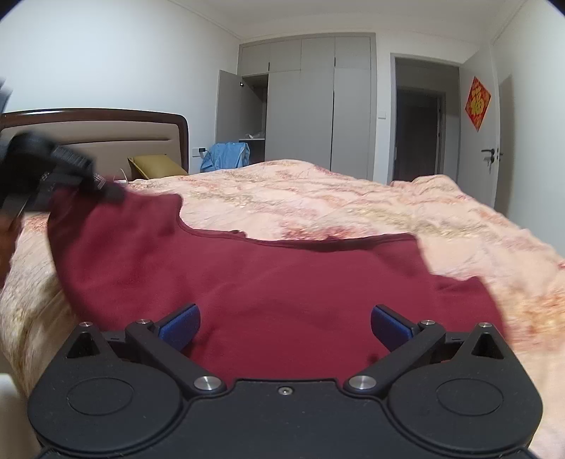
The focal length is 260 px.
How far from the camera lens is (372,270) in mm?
263

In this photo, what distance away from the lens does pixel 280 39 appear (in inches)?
100.76

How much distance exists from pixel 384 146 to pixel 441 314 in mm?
2790

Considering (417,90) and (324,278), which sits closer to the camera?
(324,278)

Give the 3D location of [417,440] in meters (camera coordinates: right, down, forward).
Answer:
(0.027, 0.040, 0.037)

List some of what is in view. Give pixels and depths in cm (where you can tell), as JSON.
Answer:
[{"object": "bed", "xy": [353, 198]}, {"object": "headboard", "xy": [106, 131], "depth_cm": 141.2}]

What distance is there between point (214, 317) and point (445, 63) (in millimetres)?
3277

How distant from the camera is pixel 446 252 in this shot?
36.6cm

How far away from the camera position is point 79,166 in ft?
0.506

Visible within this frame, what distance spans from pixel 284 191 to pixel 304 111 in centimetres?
223.0

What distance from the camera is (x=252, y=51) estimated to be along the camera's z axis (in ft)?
8.918

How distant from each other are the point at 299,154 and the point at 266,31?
5.771 feet

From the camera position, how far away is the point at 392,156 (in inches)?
102.57

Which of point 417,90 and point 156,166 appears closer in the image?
point 156,166

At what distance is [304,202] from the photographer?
709 millimetres

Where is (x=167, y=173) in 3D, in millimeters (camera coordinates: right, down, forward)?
(-849, -498, 1724)

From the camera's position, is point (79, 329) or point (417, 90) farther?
point (417, 90)

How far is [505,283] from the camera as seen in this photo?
0.805 ft
